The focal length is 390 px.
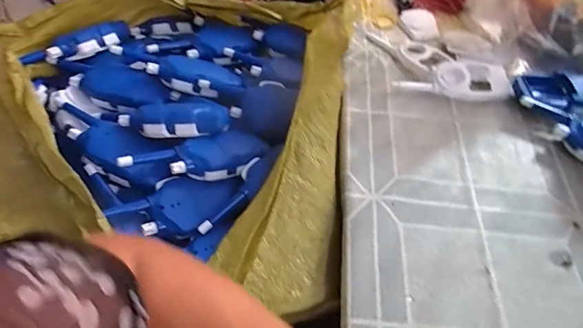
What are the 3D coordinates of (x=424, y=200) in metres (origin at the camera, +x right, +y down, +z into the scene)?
(0.147, 0.040, 0.431)

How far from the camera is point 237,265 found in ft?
1.22

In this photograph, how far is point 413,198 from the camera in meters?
0.43

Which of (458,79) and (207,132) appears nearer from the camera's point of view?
(207,132)

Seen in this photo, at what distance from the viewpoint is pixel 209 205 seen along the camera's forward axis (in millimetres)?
435

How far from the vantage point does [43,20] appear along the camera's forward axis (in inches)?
19.68

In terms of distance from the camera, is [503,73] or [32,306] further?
[503,73]

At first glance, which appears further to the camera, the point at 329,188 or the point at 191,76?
the point at 191,76

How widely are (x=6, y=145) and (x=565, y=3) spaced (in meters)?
0.66

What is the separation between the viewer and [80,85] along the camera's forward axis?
49.7 cm

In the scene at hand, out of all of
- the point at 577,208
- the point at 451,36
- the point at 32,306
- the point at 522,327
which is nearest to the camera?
the point at 32,306

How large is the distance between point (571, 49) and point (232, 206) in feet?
1.53

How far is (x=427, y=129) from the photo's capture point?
48.7cm

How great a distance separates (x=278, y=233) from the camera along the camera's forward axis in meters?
0.42

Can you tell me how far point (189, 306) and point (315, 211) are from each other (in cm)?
20.6

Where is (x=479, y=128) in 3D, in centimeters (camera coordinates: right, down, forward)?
(24.0, -4.5, 49.4)

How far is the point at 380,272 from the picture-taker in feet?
1.25

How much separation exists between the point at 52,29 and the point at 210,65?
215mm

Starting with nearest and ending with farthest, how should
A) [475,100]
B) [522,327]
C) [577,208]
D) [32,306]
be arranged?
[32,306] → [522,327] → [577,208] → [475,100]

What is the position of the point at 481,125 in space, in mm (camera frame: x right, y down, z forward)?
(243, -49, 496)

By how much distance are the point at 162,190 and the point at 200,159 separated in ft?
0.17

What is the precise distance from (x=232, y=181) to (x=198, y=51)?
0.21m

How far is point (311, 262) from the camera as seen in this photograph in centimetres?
41.2
